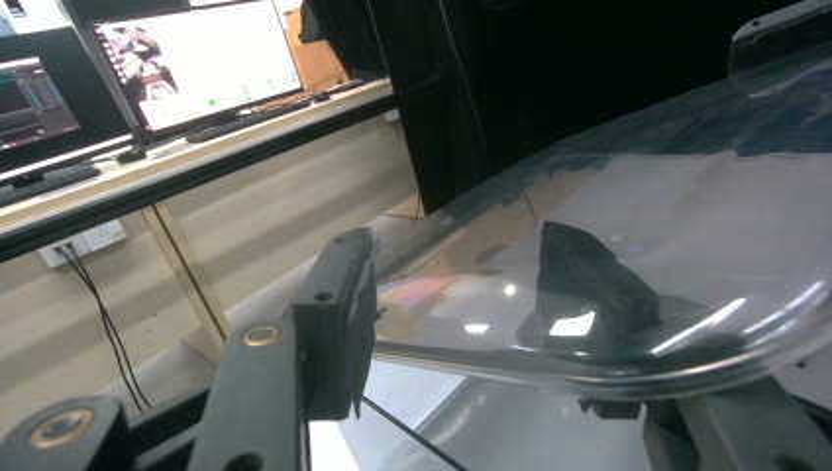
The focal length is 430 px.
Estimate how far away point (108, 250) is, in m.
1.079
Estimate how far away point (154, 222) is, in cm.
116.1
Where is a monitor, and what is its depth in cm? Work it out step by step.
Location: (201, 63)
Edges: (118, 84), (282, 29)
Apparent span = √((282 − 118)² + (84 − 29)²) = 173 px
Real span ≈ 59.0 cm
Depth = focal length × real span / apparent span = 430 × 59.0 / 173 = 146.6 cm
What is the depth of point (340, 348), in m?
0.077
